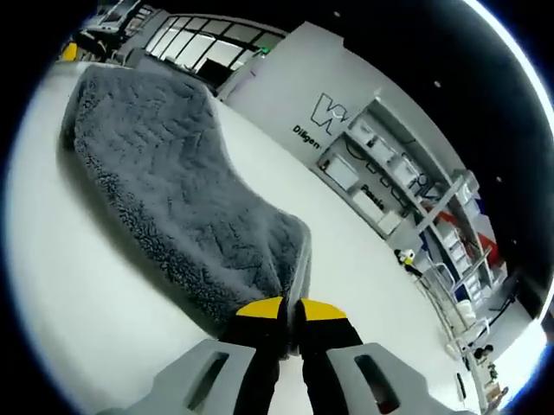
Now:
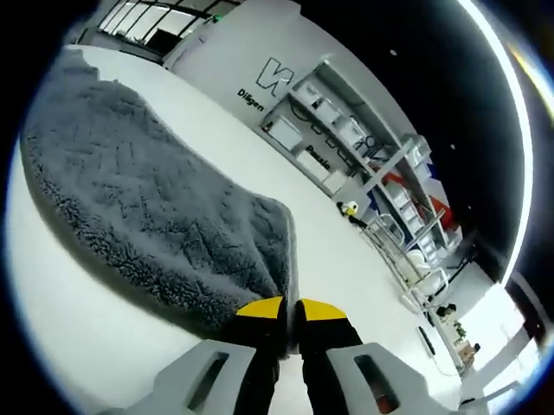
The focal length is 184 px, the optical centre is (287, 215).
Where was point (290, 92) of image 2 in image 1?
[345, 130]
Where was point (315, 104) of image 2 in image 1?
[370, 143]
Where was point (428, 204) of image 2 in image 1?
[475, 242]
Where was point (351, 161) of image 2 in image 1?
[404, 200]
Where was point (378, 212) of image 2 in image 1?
[429, 253]
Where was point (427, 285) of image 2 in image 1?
[471, 335]
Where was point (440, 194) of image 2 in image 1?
[487, 230]
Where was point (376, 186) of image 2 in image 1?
[428, 227]
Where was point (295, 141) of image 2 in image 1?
[351, 181]
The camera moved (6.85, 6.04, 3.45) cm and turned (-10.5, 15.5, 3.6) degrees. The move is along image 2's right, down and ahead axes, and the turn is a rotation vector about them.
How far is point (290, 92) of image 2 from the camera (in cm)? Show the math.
Match in image 1: (345, 130)
Lens distortion: too large to triangulate
Estimated depth ≈ 165.8 cm
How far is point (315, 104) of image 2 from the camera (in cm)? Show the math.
Match in image 1: (370, 143)
Lens distortion: too large to triangulate
Estimated depth ≈ 194.1 cm
